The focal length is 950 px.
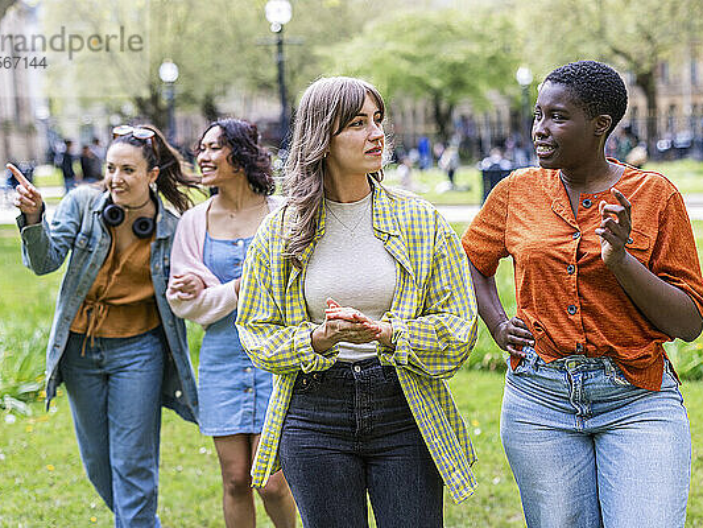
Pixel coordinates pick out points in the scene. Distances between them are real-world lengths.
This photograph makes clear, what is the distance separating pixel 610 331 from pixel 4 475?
184 inches

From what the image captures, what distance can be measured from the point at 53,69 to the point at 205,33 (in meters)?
7.60

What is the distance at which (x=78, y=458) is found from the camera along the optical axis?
6557 mm

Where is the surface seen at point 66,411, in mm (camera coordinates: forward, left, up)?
(7688, 2313, -1194)

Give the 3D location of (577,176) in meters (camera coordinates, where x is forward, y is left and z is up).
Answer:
(3.03, -0.72, 0.28)

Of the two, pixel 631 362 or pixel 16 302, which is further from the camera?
pixel 16 302

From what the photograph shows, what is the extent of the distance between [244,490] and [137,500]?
1.90 ft

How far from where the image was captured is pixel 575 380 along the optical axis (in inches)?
115

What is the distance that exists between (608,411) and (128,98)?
43.0 m

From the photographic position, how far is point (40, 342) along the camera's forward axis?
8.35 meters

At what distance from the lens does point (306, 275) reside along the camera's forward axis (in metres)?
3.08

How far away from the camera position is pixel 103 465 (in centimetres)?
451

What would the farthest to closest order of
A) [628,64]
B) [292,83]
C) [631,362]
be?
[292,83] → [628,64] → [631,362]

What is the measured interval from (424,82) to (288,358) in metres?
40.6

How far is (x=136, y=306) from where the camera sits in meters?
4.40

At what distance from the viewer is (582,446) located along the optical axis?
295 centimetres

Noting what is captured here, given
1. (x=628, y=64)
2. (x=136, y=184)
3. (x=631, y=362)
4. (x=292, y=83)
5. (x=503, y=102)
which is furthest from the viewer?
(x=503, y=102)

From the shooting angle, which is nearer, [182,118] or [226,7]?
[226,7]

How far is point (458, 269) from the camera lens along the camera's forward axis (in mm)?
3066

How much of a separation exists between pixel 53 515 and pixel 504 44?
134 ft

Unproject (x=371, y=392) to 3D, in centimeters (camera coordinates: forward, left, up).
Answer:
(299, -6, -41)

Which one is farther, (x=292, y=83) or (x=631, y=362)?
(x=292, y=83)

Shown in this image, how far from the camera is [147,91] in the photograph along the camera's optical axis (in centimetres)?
4183
